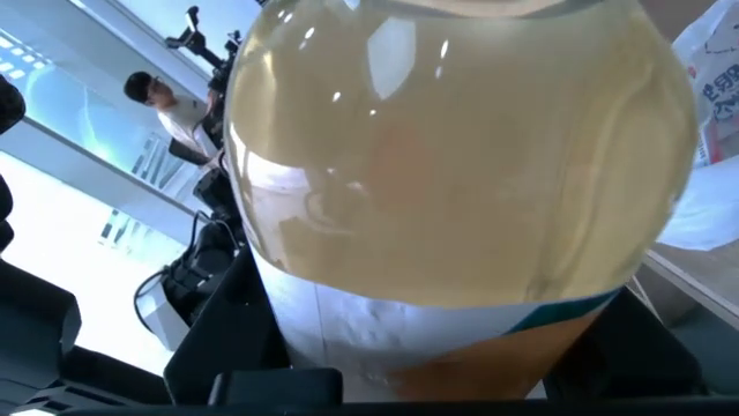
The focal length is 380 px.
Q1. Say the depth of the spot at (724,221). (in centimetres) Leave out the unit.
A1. 38.5

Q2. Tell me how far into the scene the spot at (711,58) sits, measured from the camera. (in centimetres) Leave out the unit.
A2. 43.3

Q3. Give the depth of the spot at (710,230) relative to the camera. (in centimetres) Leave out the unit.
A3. 39.5

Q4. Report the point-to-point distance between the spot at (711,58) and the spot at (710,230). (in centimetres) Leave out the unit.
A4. 20.4

